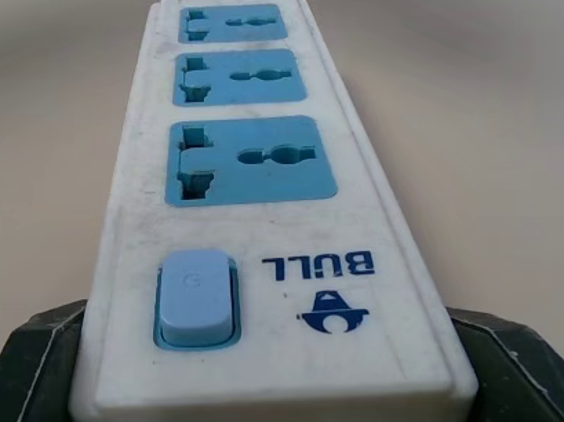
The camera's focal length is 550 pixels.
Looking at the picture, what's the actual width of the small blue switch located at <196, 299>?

1.1 cm

